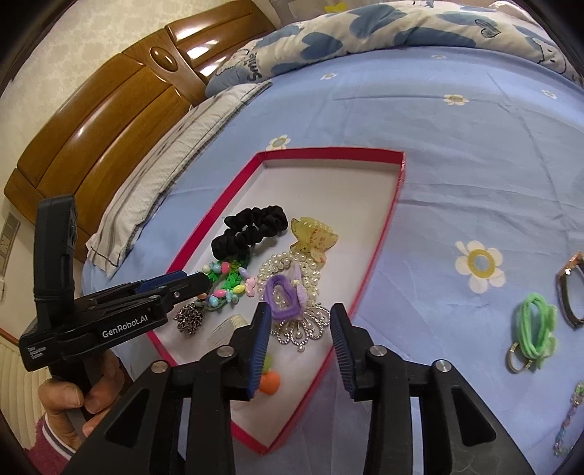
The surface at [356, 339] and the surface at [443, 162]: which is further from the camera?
I'd go with the surface at [443, 162].

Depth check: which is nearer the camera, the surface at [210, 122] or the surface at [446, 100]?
I'd say the surface at [446, 100].

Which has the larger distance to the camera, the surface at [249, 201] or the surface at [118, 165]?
I'd go with the surface at [118, 165].

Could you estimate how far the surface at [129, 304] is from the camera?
The camera is 116 millimeters from the surface at [129, 304].

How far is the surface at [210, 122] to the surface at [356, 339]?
Somewhere around 656 millimeters.

